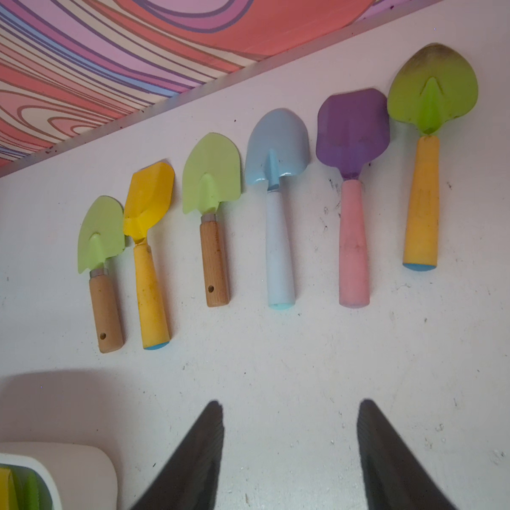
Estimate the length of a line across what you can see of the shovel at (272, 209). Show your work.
Real span ≈ 16.5 cm
Opposite edges: (266, 268), (283, 108)
Span in pixels = √((283 − 266)² + (268 − 108)²) = 161 px
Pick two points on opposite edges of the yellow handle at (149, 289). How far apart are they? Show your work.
Real span ≈ 10.4 cm
Opposite edges: (143, 242), (157, 348)
Span in pixels = √((157 − 143)² + (348 − 242)²) = 107 px
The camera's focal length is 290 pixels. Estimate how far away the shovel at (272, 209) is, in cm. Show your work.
Distance from the camera = focal length × real span ÷ span in pixels = 290 × 16.5 ÷ 161 = 29.7 cm
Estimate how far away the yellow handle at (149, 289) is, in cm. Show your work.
Distance from the camera = focal length × real span ÷ span in pixels = 290 × 10.4 ÷ 107 = 28.2 cm
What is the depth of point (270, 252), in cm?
26.4
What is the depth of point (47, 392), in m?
0.341
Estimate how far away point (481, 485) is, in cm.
20.5
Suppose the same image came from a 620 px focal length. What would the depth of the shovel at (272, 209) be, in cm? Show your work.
Distance from the camera = focal length × real span ÷ span in pixels = 620 × 16.5 ÷ 161 = 63.5 cm
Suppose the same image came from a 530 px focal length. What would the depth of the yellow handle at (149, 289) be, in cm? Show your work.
Distance from the camera = focal length × real span ÷ span in pixels = 530 × 10.4 ÷ 107 = 51.5 cm
